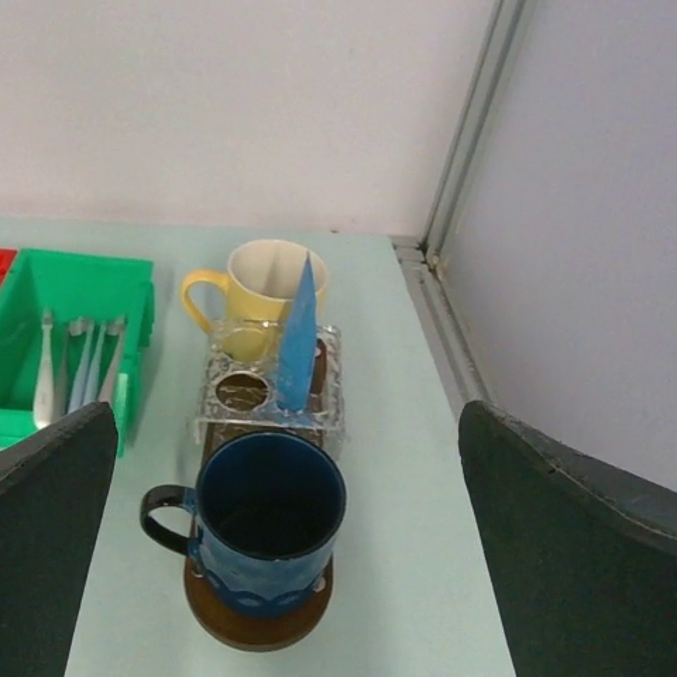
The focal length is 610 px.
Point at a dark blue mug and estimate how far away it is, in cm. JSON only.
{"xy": [267, 499], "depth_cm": 40.0}
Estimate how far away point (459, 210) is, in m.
0.75
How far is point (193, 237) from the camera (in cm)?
72.4
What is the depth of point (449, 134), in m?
0.72
